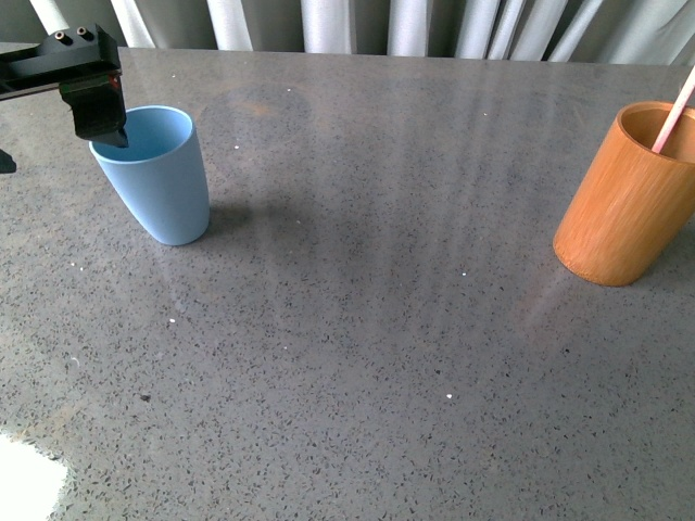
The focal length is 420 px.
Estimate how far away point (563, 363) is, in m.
0.331
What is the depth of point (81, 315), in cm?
35.2
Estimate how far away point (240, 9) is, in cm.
62.2
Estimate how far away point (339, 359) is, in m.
0.329
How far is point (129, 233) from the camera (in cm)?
41.1
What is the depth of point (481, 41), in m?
0.639
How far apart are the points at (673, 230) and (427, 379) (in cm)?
22.5
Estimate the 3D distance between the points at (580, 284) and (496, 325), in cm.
9.6
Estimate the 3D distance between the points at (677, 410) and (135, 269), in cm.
45.0
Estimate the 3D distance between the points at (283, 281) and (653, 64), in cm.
67.0
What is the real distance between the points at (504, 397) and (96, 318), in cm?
33.0
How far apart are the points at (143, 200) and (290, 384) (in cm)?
18.8
